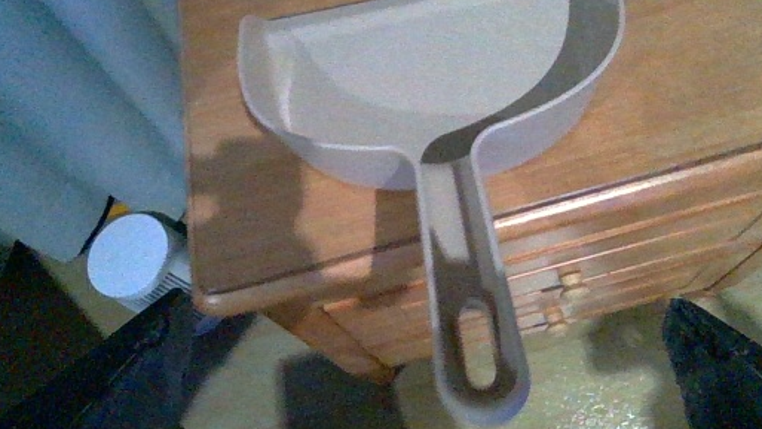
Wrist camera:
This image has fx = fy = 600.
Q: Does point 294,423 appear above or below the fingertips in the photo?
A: below
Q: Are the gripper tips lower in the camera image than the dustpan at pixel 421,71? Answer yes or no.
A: yes
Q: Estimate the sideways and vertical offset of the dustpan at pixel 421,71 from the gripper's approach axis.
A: 21 millimeters to the right / 55 millimeters down
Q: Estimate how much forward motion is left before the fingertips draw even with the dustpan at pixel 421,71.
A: 290 millimeters
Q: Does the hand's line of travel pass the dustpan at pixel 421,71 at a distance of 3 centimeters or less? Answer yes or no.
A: no
